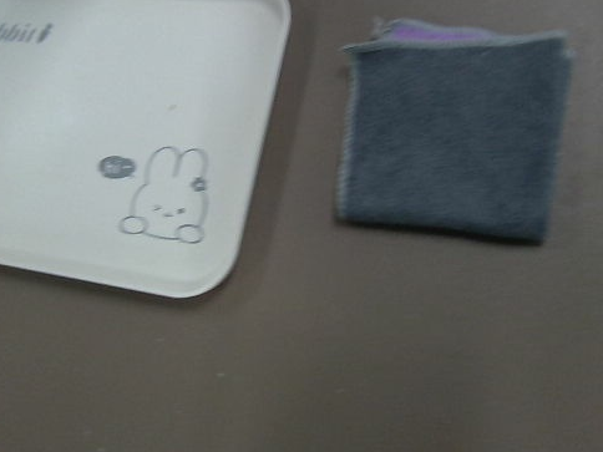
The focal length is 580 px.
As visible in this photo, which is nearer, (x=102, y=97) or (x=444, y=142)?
(x=444, y=142)

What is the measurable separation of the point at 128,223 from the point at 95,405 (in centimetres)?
11.9

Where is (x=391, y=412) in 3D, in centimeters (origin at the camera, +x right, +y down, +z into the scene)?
(5.1, 10.6, 32.5)

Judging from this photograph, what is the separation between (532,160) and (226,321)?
20.6 centimetres

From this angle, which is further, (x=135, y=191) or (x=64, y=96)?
(x=64, y=96)

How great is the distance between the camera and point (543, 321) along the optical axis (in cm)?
31.7

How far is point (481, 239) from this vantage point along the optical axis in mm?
335

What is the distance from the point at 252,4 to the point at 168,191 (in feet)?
0.47

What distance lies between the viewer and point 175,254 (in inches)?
14.77

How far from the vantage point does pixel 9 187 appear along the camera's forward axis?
1.366 feet

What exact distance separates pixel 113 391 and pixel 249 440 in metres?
0.09

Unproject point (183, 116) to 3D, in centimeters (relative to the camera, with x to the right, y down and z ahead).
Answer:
(-8.1, -7.5, 39.7)

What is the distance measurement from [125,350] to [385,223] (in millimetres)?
184

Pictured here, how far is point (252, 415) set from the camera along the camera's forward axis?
34.2 centimetres

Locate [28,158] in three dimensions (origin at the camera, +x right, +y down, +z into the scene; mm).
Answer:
(-198, -49, 418)

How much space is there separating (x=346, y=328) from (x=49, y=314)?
7.95 inches

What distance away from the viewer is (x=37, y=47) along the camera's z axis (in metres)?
0.44

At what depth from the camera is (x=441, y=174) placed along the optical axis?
33.9 centimetres

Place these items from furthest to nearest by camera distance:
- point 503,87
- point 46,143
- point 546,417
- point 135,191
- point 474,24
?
1. point 46,143
2. point 135,191
3. point 474,24
4. point 503,87
5. point 546,417

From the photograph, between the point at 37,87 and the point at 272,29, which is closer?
the point at 272,29

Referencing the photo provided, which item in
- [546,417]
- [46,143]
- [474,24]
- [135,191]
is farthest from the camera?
[46,143]

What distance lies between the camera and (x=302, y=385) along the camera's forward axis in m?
0.34

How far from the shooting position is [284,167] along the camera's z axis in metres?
0.37
